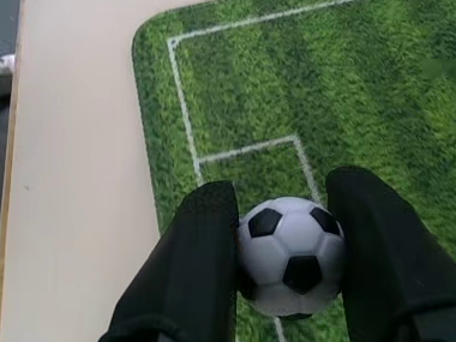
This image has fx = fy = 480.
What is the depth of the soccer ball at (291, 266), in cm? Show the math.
Real size ≈ 2.1 cm
Opposite edges: (291, 197), (291, 317)
Size in the image = 317 - 197 = 120 px
Distance = focal length * real size / size in the image = 480 * 2.1 / 120 = 8.4 cm
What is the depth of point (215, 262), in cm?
6.9
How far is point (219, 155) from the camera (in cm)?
14.2
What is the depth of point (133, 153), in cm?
14.3
